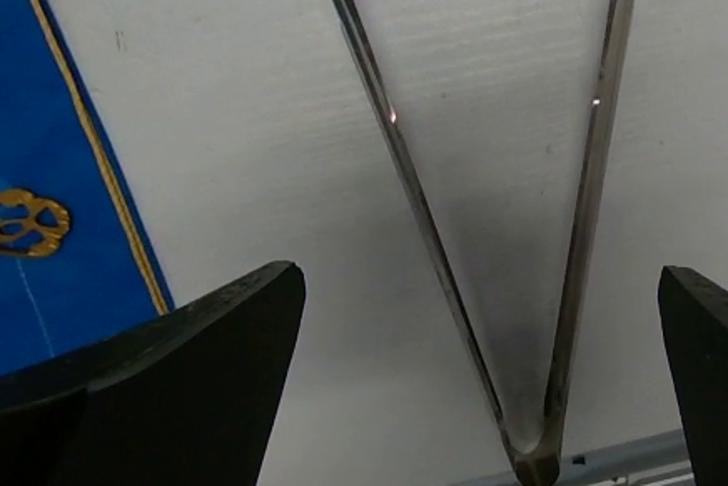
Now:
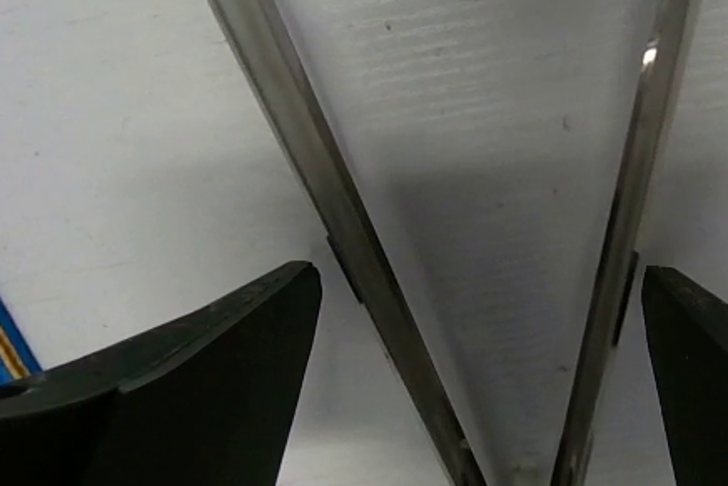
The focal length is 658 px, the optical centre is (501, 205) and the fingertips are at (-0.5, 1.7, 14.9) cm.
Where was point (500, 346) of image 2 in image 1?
[507, 300]
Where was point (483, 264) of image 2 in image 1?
[498, 242]
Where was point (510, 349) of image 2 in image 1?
[513, 301]
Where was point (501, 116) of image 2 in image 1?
[509, 146]
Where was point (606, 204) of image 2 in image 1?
[573, 200]
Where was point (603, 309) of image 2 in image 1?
[575, 270]
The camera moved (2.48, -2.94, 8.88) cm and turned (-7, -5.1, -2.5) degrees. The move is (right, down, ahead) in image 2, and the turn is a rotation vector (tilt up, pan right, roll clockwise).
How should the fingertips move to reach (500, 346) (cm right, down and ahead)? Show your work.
In image 1: (507, 300)
Lens distortion: small
With the camera's turn undone = (507, 300) rotated by (7, 5.1, 2.5) degrees = (563, 221)
Parallax in y = 221 - 346 = -125 px
Pixels from centre = 221 - 205 = 16 px
Depth = (focal length * move down - pixels from centre * move ahead) / parallax = (658 * (-2.94) - 16 * 8.88) / (-125) = (-1934.52 - 142.08) / (-125) = -2076.6 / (-125) = 16.6 cm
Right of the camera = (x - centre x) * depth / focal length = (500 - 501) * 16.6 / 658 = 0.0 cm
Down from the camera = (y - centre y) * depth / focal length = (346 - 205) * 16.6 / 658 = 3.6 cm
Offset = (right, down, depth) - fingertips = (0.0, 3.6, 16.6) - (-0.5, 1.7, 14.9) = (0.5, 1.9, 1.7) cm
Would closing now pinch that exact spot? no
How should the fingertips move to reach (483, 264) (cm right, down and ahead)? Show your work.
In image 1: (498, 242)
Lens distortion: small
With the camera's turn undone = (498, 242) rotated by (7, 5.1, 2.5) degrees = (557, 163)
Parallax in y = 163 - 264 = -101 px
Pixels from centre = 163 - 205 = -42 px
Depth = (focal length * move down - pixels from centre * move ahead) / parallax = (658 * (-2.94) - (-42) * 8.88) / (-101) = (-1934.52 - (-372.96)) / (-101) = -1561.56 / (-101) = 15.5 cm
Right of the camera = (x - centre x) * depth / focal length = (483 - 501) * 15.5 / 658 = -0.4 cm
Down from the camera = (y - centre y) * depth / focal length = (264 - 205) * 15.5 / 658 = 1.4 cm
Offset = (right, down, depth) - fingertips = (-0.4, 1.4, 15.5) - (-0.5, 1.7, 14.9) = (0.1, -0.3, 0.6) cm
Would closing now pinch that exact spot? maybe
